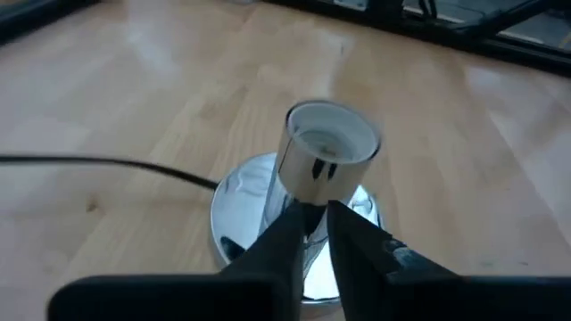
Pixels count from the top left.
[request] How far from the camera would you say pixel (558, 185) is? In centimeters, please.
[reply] Approx. 25.0 cm
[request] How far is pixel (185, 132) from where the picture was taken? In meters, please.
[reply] Approx. 0.212 m
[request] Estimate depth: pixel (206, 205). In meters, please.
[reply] Approx. 0.172 m
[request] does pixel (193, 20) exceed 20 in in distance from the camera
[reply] No
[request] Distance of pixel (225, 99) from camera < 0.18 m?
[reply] No
